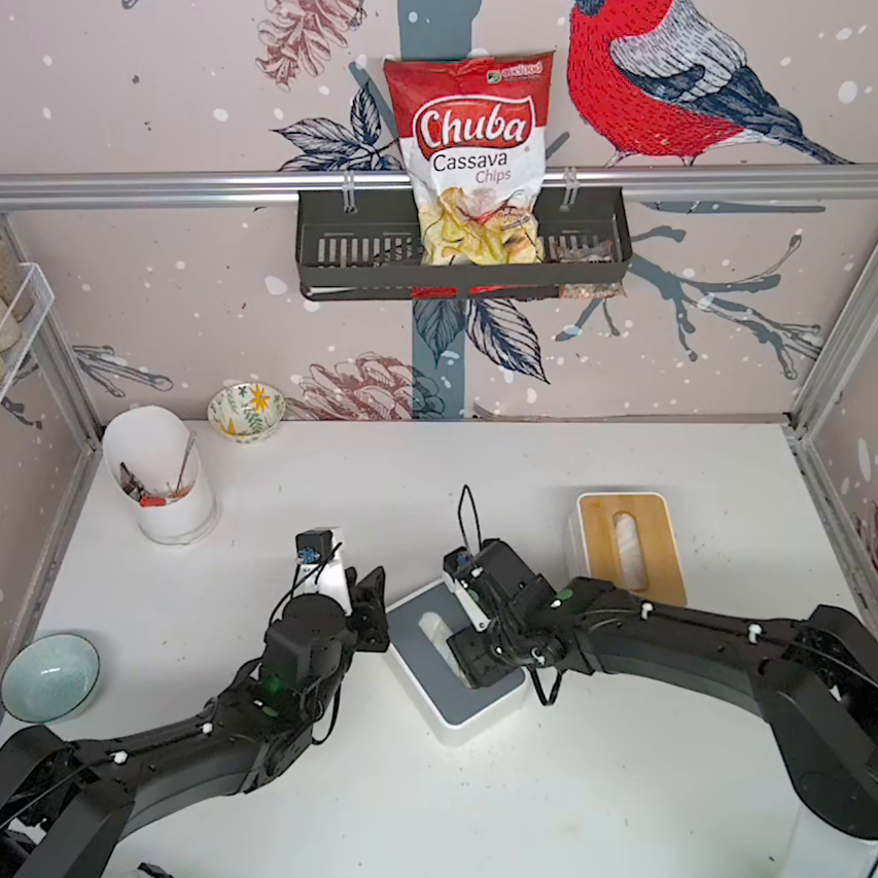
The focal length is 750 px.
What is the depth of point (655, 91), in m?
0.90
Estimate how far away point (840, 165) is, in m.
0.97
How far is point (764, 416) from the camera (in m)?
1.25
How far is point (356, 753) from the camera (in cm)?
88.6
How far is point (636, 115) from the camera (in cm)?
92.0
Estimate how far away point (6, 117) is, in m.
0.89
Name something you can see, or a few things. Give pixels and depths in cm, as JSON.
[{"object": "white utensil holder cup", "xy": [152, 453], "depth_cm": 101.8}, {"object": "red Chuba chips bag", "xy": [476, 124], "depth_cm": 80.6}, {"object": "floral patterned small bowl", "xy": [240, 411], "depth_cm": 122.7}]
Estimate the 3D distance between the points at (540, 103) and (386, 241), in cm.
24.5
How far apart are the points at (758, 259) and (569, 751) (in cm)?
74.0
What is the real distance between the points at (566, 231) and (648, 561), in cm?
43.3
